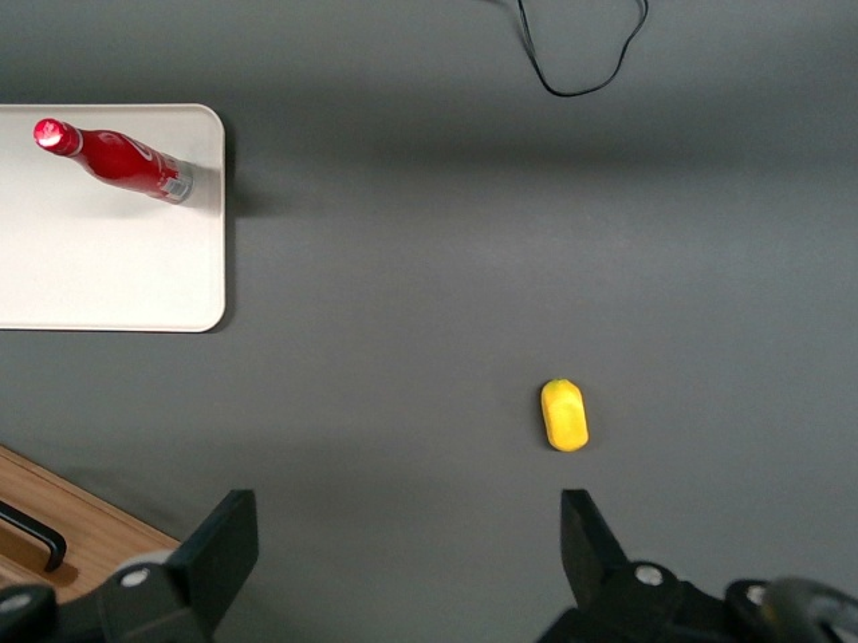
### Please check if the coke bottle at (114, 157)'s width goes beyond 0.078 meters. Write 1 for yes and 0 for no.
0

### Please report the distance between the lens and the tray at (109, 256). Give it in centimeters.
Roughly 61.8 centimeters from the viewpoint.

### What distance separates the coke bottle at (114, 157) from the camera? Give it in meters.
Maybe 0.480 meters.

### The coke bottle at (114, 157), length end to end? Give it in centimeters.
That's around 17.2 centimeters.

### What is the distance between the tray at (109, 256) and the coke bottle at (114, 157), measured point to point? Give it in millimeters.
Straight line: 182 millimeters.

